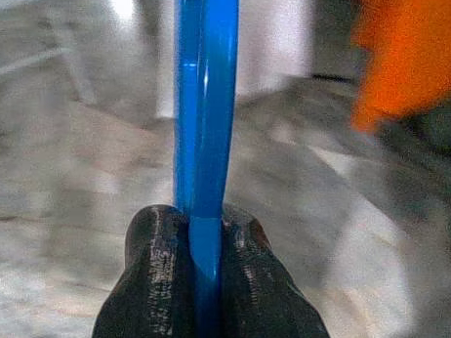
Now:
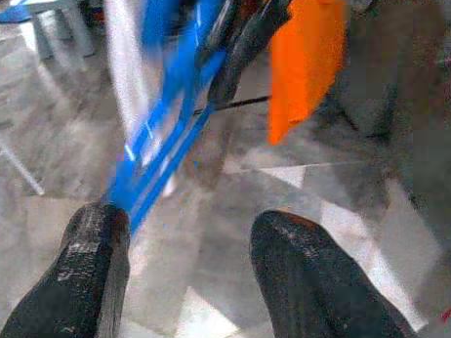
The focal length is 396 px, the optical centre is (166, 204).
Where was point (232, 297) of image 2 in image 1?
hidden
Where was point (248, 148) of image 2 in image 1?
[305, 123]
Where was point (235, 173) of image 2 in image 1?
[283, 142]
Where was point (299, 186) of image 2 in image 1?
[343, 175]
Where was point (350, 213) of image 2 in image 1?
[384, 216]
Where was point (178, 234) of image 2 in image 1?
hidden
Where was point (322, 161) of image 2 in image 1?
[377, 160]
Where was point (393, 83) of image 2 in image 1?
out of view
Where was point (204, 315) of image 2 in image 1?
hidden
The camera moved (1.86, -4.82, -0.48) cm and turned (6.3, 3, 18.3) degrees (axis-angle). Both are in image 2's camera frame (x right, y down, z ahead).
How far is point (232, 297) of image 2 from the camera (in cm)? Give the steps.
Same point in image 1: hidden, so can't triangulate
Depth by eye ≈ 92.3 cm
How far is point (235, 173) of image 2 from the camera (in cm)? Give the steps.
Same point in image 1: (283, 142)
Lens distortion: small
Corrected for the turn = (283, 142) rotated by (-6.3, -3, -18.3) degrees = (242, 157)
Shift in y = 157 − 173 = -16 px
Pixels from centre = 157 − 204 = -47 px
Depth = (focal length × move down − pixels from centre × move ahead) ÷ shift = (396 × (-4.82) − (-47) × (-0.48)) ÷ (-16) = (-1908.72 − 22.56) ÷ (-16) = -1931.28 ÷ (-16) = 120.7 cm
